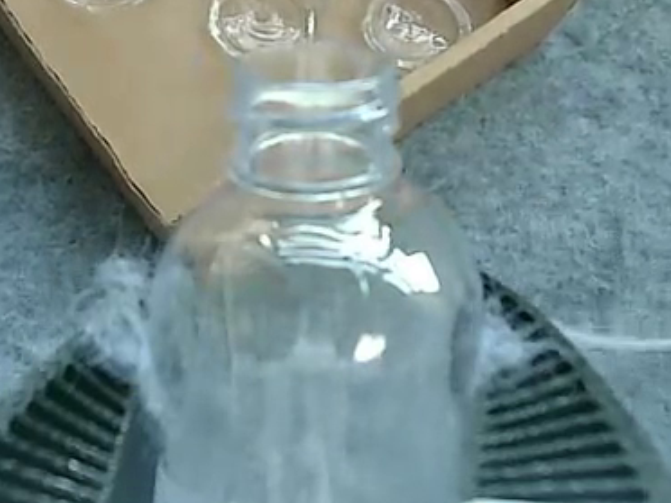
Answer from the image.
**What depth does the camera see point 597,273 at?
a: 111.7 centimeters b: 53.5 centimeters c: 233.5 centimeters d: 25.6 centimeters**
d

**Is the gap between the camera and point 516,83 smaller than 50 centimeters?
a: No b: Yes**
b

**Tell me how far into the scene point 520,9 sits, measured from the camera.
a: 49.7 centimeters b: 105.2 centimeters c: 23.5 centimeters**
c

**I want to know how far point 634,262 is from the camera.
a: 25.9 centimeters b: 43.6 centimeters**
a

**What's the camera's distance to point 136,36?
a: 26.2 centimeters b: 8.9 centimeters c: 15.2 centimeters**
a

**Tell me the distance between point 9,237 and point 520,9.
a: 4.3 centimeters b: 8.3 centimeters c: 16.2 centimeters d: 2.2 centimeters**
c

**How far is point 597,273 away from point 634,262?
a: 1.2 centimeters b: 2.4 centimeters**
a

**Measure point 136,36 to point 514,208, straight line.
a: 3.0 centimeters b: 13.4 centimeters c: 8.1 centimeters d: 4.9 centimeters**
b

